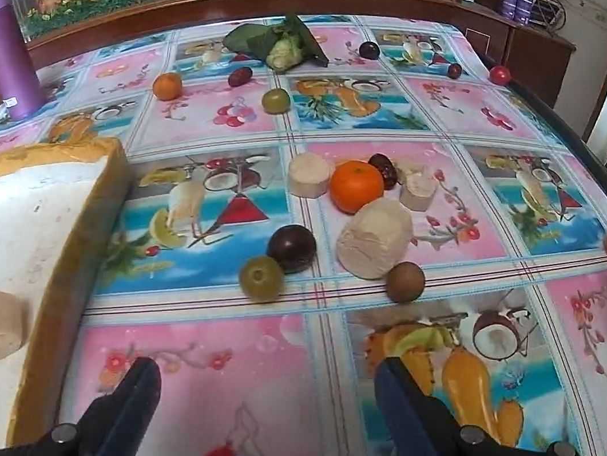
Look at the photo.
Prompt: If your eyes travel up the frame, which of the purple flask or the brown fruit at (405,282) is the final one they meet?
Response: the purple flask

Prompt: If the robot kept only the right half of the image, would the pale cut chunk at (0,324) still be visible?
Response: no

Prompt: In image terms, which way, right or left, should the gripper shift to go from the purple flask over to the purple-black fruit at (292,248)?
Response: right

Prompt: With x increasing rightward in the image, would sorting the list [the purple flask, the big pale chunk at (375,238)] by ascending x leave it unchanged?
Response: yes

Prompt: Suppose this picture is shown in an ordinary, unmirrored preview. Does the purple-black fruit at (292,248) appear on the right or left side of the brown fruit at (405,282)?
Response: left

